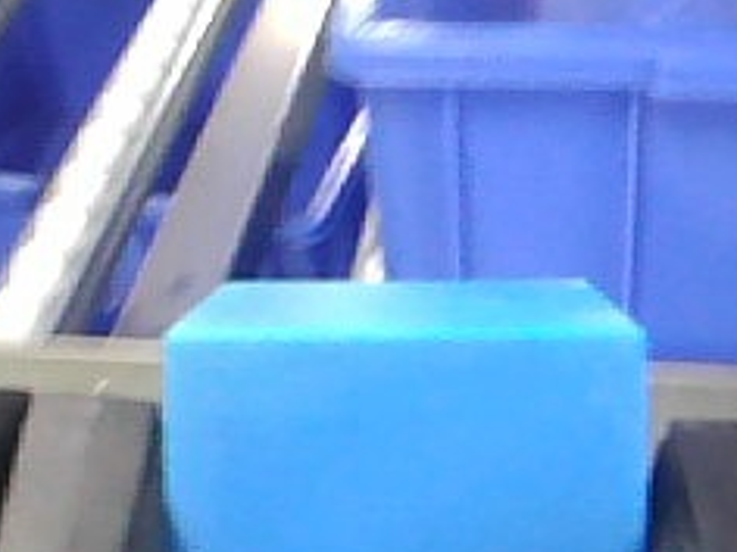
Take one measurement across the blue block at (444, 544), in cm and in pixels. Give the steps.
Actual size ≈ 3.3 cm
Endpoints: (173, 544), (644, 544)
Size in the image = 644 - 173 = 471 px
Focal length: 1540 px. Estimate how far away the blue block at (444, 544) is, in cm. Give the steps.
Distance = focal length × actual size / size in the image = 1540 × 3.3 / 471 = 10.8 cm
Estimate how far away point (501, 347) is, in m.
0.11
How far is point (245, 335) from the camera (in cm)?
10.7
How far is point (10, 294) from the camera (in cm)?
71.1
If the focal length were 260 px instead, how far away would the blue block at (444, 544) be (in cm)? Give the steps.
Distance = focal length × actual size / size in the image = 260 × 3.3 / 471 = 1.8 cm
